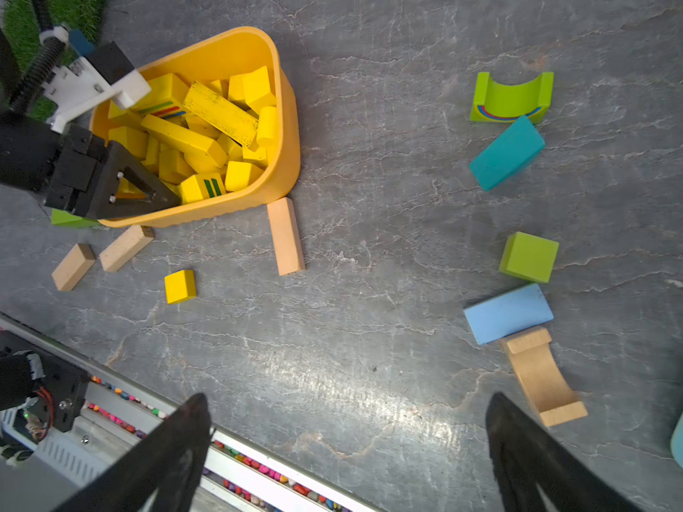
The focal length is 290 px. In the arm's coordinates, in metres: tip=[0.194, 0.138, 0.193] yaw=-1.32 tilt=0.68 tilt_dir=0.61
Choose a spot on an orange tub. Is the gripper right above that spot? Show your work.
Orange tub: at (283, 146)
Spot straight below the gripper: (400, 340)
Error right in the picture ≈ -0.094 m
Error up in the picture ≈ 0.164 m
Picture right, in the arm's axes = (cos(yaw), sin(yaw)) = (cos(-1.32), sin(-1.32)) = (0.248, -0.969)
Picture up, in the arm's axes = (-sin(yaw), cos(yaw)) = (0.969, 0.248)
Move = error right · picture right + error up · picture up = -0.094 · (0.248, -0.969) + 0.164 · (0.969, 0.248) = (0.136, 0.132) m
New position = tip + move = (0.194, 0.138) + (0.136, 0.132) = (0.330, 0.270) m
Length of the move = √(0.136² + 0.132²) = 0.190 m
Lined up (within 0.02 m)? 0.190 ≥ 0.02, so no
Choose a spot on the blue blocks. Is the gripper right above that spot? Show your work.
Blue blocks: at (508, 312)
Spot straight below the gripper: (400, 340)
Error right in the picture ≈ 0.089 m
Error up in the picture ≈ 0.026 m
Picture right, in the arm's axes = (cos(yaw), sin(yaw)) = (cos(-1.32), sin(-1.32)) = (0.248, -0.969)
Picture up, in the arm's axes = (-sin(yaw), cos(yaw)) = (0.969, 0.248)
Move = error right · picture right + error up · picture up = 0.089 · (0.248, -0.969) + 0.026 · (0.969, 0.248) = (0.047, -0.080) m
New position = tip + move = (0.194, 0.138) + (0.047, -0.080) = (0.241, 0.058) m
Length of the move = √(0.047² + (-0.080)²) = 0.093 m
Lined up (within 0.02 m)? 0.093 ≥ 0.02, so no
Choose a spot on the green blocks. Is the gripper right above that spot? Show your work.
Green blocks: at (529, 257)
Spot straight below the gripper: (400, 340)
Error right in the picture ≈ 0.103 m
Error up in the picture ≈ 0.065 m
Picture right, in the arm's axes = (cos(yaw), sin(yaw)) = (cos(-1.32), sin(-1.32)) = (0.248, -0.969)
Picture up, in the arm's axes = (-sin(yaw), cos(yaw)) = (0.969, 0.248)
Move = error right · picture right + error up · picture up = 0.103 · (0.248, -0.969) + 0.065 · (0.969, 0.248) = (0.089, -0.084) m
New position = tip + move = (0.194, 0.138) + (0.089, -0.084) = (0.283, 0.054) m
Length of the move = √(0.089² + (-0.084)²) = 0.122 m
Lined up (within 0.02 m)? 0.122 ≥ 0.02, so no
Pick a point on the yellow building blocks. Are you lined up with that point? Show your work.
Yellow building blocks: at (199, 142)
Spot straight below the gripper: (400, 340)
Error right in the picture ≈ -0.196 m
Error up in the picture ≈ 0.185 m
Picture right, in the arm's axes = (cos(yaw), sin(yaw)) = (cos(-1.32), sin(-1.32)) = (0.248, -0.969)
Picture up, in the arm's axes = (-sin(yaw), cos(yaw)) = (0.969, 0.248)
Move = error right · picture right + error up · picture up = -0.196 · (0.248, -0.969) + 0.185 · (0.969, 0.248) = (0.131, 0.236) m
New position = tip + move = (0.194, 0.138) + (0.131, 0.236) = (0.325, 0.374) m
Length of the move = √(0.131² + 0.236²) = 0.270 m
Lined up (within 0.02 m)? 0.270 ≥ 0.02, so no
